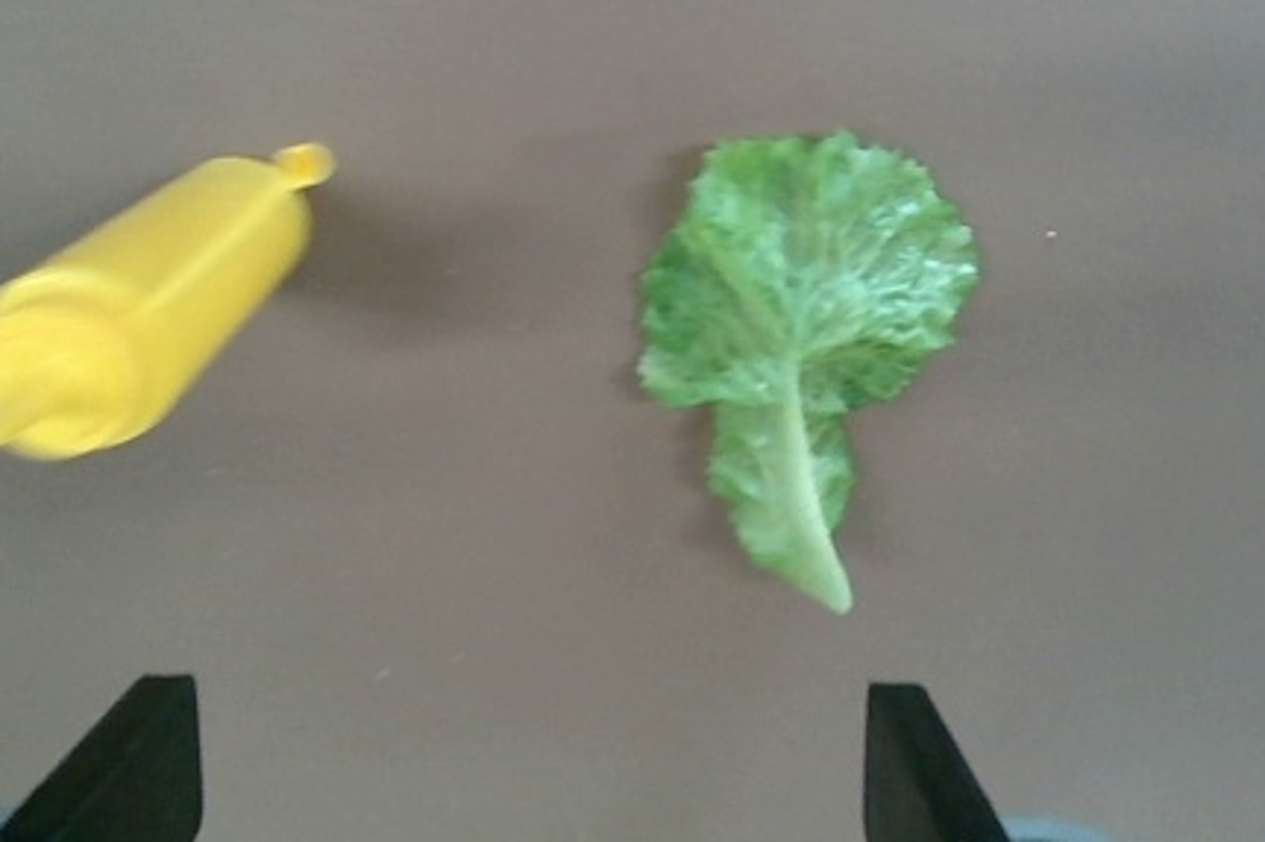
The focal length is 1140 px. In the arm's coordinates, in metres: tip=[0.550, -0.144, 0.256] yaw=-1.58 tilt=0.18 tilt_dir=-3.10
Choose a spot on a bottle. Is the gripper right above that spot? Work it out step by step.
Bottle: at (86, 347)
Going straight down, the gripper lands at: (572, 254)
Offset right in the picture ≈ -0.108 m
Offset up in the picture ≈ 0.019 m (as if seen from straight overhead; perspective puts the point's pixel below the landing spot)
Picture right, in the arm's axes = (cos(yaw), sin(yaw)) = (cos(-1.58), sin(-1.58)) = (-0.009, -1.000)
Picture up, in the arm's axes = (-sin(yaw), cos(yaw)) = (1.000, -0.009)
Move = offset right × picture right + offset up × picture up = -0.108 × (-0.009, -1.000) + 0.019 × (1.000, -0.009) = (0.020, 0.108) m
New position = tip + move = (0.550, -0.144) + (0.020, 0.108) = (0.570, -0.036) m
Length of the move = √(0.020² + 0.108²) = 0.110 m
Lined up (within 0.02 m)? 0.110 ≥ 0.02, so no
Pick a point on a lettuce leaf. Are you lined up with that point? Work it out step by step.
Lettuce leaf: at (817, 268)
Going straight down, the gripper lands at: (572, 254)
Offset right in the picture ≈ 0.085 m
Offset up in the picture ≈ -0.002 m
Picture right, in the arm's axes = (cos(yaw), sin(yaw)) = (cos(-1.58), sin(-1.58)) = (-0.009, -1.000)
Picture up, in the arm's axes = (-sin(yaw), cos(yaw)) = (1.000, -0.009)
Move = offset right × picture right + offset up × picture up = 0.085 × (-0.009, -1.000) + (-0.002) × (1.000, -0.009) = (-0.003, -0.085) m
New position = tip + move = (0.550, -0.144) + (-0.003, -0.085) = (0.547, -0.229) m
Length of the move = √((-0.003)² + (-0.085)²) = 0.085 m
Lined up (within 0.02 m)? 0.085 ≥ 0.02, so no
